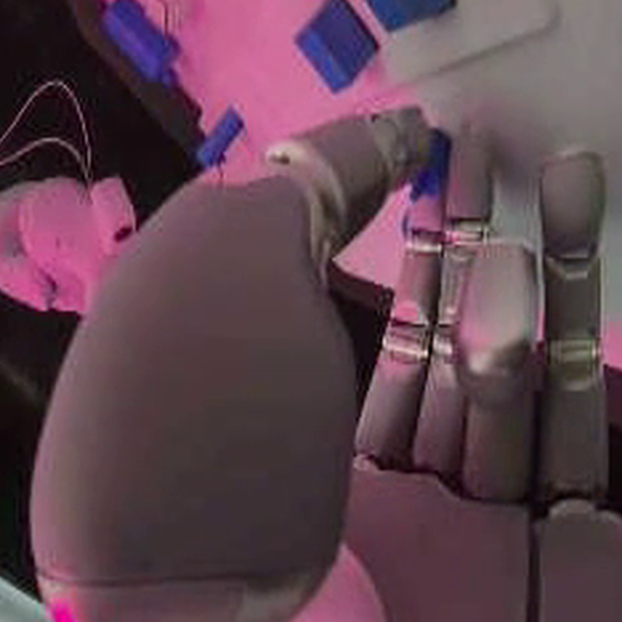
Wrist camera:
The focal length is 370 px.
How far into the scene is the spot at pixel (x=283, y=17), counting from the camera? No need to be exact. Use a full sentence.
As far as I can tell, the spot at pixel (x=283, y=17) is 130 millimetres from the camera.

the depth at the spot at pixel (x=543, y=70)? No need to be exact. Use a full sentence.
In camera coordinates, the spot at pixel (x=543, y=70) has a depth of 76 millimetres.

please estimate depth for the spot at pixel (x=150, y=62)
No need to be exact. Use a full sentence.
In this image, the depth of the spot at pixel (x=150, y=62) is roughly 232 millimetres.

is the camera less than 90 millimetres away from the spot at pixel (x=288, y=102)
No

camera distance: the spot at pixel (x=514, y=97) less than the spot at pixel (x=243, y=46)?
Yes

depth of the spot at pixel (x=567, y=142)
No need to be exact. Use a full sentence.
From the viewpoint of this photo, the spot at pixel (x=567, y=142) is 86 millimetres away.

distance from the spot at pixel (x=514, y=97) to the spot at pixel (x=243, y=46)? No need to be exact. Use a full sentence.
In the real scene, the spot at pixel (x=514, y=97) and the spot at pixel (x=243, y=46) are separated by 146 millimetres, point to point.

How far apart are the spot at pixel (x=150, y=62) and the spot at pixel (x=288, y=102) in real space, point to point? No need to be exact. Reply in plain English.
Straight-line distance, the spot at pixel (x=150, y=62) to the spot at pixel (x=288, y=102): 131 millimetres.

